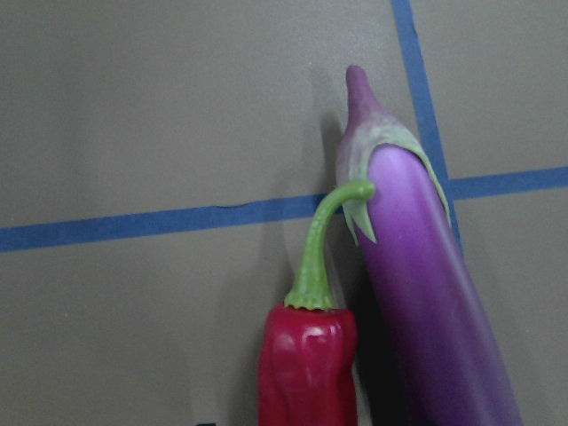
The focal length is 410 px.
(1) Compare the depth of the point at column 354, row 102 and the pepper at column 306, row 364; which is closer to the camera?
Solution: pepper at column 306, row 364
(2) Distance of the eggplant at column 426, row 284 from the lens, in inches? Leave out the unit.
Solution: 5.5
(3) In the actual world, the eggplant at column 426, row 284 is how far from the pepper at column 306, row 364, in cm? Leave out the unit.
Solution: 4.8
